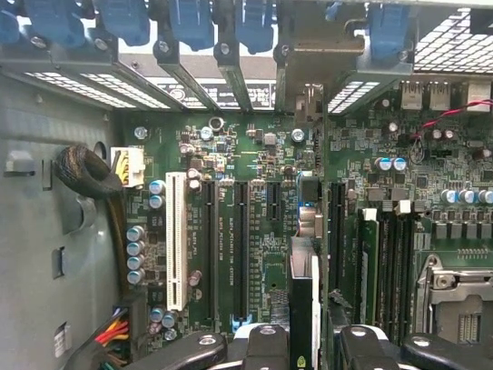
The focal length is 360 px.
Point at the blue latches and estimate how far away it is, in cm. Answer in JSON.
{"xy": [195, 19], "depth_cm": 10.6}
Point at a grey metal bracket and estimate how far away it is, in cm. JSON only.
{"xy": [313, 70], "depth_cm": 13.2}
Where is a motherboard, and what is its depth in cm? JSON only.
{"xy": [264, 243], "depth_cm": 23.5}
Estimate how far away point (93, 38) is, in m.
0.117
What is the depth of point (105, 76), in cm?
14.0
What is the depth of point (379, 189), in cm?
23.4
